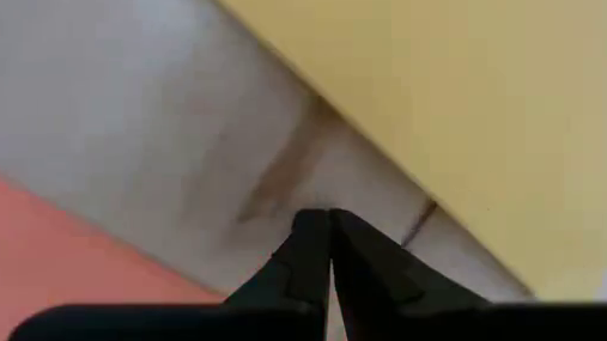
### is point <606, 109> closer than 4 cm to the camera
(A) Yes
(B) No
(B) No

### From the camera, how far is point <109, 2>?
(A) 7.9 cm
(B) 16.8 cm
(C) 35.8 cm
(A) 7.9 cm

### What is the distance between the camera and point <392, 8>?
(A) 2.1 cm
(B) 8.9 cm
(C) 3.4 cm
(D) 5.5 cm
(B) 8.9 cm

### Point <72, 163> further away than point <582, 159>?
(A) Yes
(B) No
(B) No

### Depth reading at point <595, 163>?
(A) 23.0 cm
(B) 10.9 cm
(B) 10.9 cm

